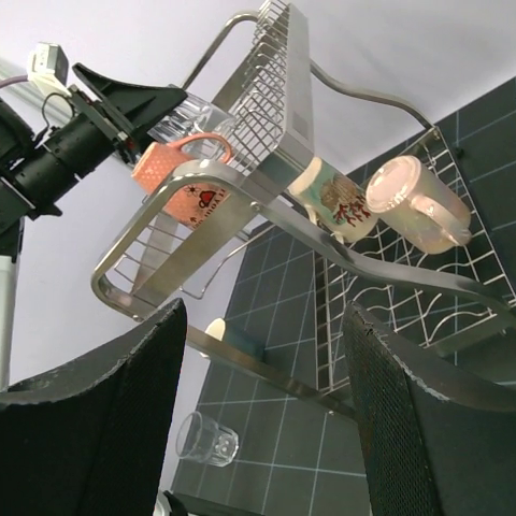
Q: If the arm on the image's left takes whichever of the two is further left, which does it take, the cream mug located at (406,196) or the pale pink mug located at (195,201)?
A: the pale pink mug
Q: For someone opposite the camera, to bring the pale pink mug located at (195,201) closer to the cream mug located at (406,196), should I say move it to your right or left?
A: left
